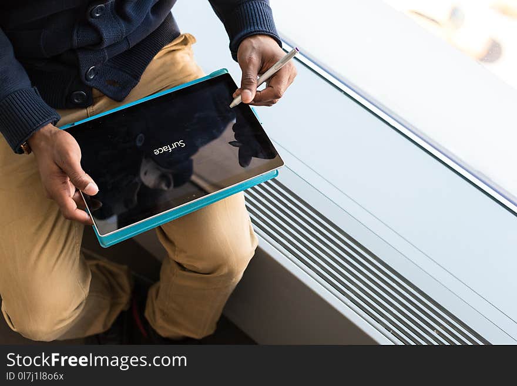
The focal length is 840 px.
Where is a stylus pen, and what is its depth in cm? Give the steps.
Location: (269, 73)
Endpoints: (230, 107), (297, 49)
Size in the image = √((297 − 230)² + (107 − 49)²) = 89 px
Real size ≈ 13.3 cm
Depth = focal length × real size ÷ size in the image = 840 × 13.3 ÷ 89 = 125.5 cm
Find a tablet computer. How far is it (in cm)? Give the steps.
Location: (170, 156)
Endpoints: (84, 195), (258, 123)
Size in the image = √((258 − 84)² + (195 − 123)²) = 188 px
Real size ≈ 28.6 cm
Depth = focal length × real size ÷ size in the image = 840 × 28.6 ÷ 188 = 127.8 cm
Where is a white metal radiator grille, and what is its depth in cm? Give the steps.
Location: (353, 269)
Endpoints: (245, 192), (489, 343)
Size in the image = √((489 − 245)² + (343 − 192)²) = 287 px
Real size ≈ 48.0 cm
Depth = focal length × real size ÷ size in the image = 840 × 48.0 ÷ 287 = 140.5 cm
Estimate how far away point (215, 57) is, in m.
1.553
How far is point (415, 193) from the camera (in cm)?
143.7
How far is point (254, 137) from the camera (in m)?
1.291
